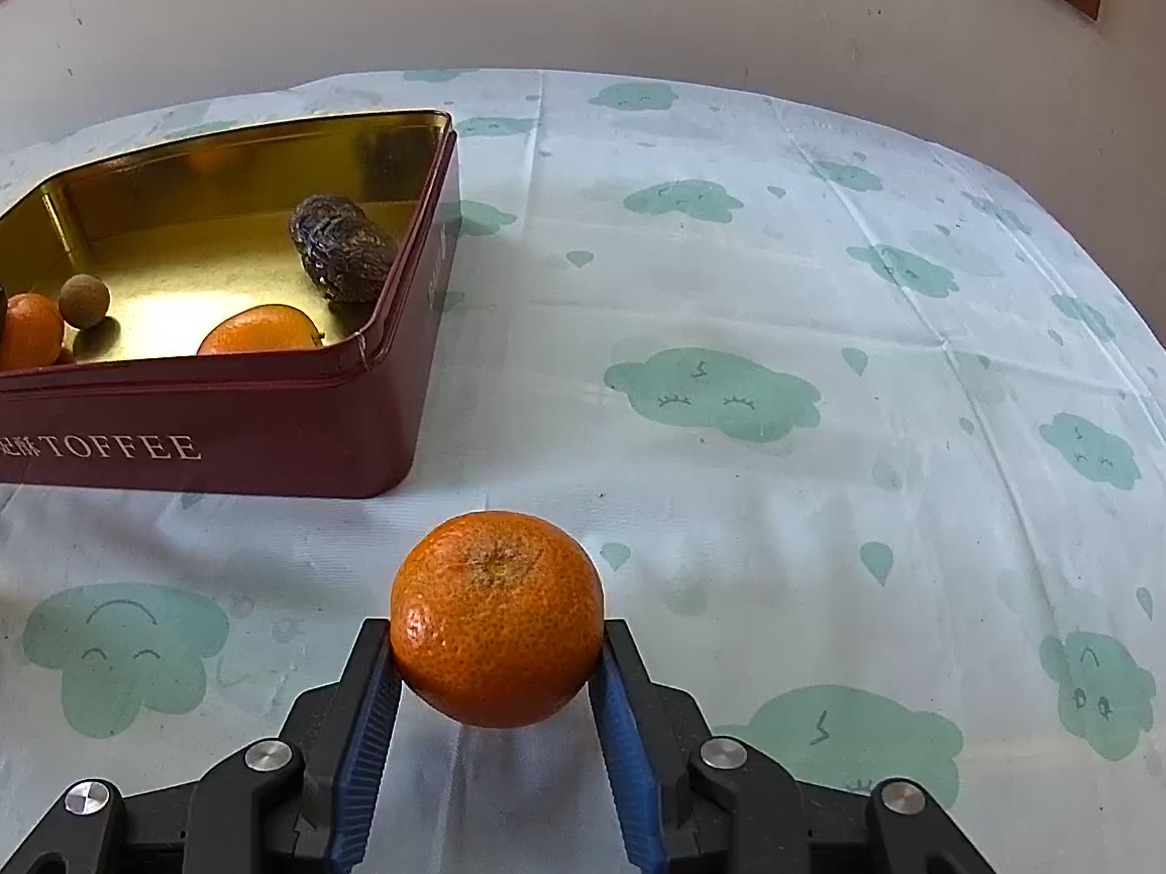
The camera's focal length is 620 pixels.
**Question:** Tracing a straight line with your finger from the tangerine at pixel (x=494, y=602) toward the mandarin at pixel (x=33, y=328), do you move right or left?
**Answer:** Left.

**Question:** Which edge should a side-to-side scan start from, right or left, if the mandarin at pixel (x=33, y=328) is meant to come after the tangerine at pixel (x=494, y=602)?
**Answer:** Right.

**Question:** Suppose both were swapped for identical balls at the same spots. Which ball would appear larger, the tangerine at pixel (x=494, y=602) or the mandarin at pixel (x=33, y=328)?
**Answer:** The tangerine.

